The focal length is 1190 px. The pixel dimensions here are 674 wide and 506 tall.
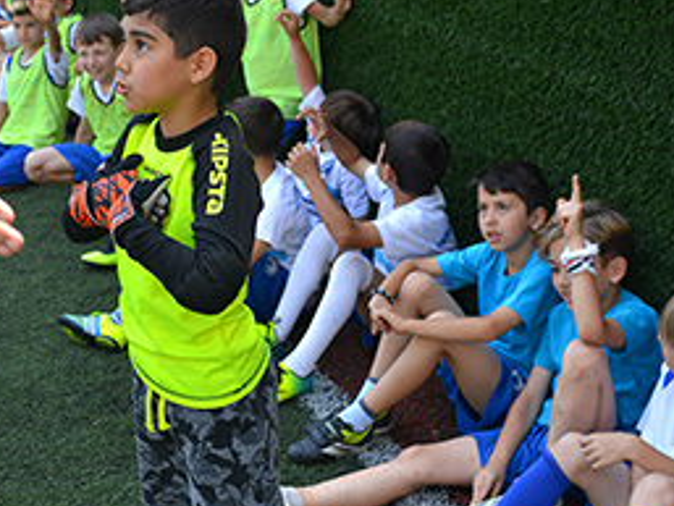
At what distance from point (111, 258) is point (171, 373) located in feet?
9.95

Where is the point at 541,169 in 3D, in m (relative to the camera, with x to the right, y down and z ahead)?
(0.68, -0.29, 4.13)

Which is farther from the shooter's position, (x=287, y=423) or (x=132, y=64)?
(x=287, y=423)

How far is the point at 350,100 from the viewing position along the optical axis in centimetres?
494

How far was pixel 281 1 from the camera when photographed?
17.9 feet

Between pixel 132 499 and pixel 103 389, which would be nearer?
pixel 132 499

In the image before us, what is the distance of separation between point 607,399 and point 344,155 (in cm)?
181

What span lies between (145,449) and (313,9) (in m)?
3.00

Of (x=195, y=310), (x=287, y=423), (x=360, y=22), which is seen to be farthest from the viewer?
(x=360, y=22)

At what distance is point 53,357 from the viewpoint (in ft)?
15.3

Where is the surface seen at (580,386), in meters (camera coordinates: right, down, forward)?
(0.66, 0.36, 3.44)

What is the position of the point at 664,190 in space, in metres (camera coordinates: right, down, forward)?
(0.95, -0.19, 3.61)

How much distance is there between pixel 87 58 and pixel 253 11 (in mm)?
1073

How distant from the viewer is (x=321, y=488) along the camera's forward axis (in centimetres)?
367

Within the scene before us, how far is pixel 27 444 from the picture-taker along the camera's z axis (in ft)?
13.2

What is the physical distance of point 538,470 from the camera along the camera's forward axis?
330 cm

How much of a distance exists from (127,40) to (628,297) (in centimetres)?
181

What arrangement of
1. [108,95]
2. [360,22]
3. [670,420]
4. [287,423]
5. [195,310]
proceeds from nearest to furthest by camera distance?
[195,310] < [670,420] < [287,423] < [360,22] < [108,95]

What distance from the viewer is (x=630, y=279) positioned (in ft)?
12.3

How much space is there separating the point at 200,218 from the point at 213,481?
60cm

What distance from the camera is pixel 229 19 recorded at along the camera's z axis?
2.66 metres

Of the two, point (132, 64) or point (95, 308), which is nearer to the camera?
point (132, 64)

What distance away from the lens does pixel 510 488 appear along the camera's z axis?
338 cm
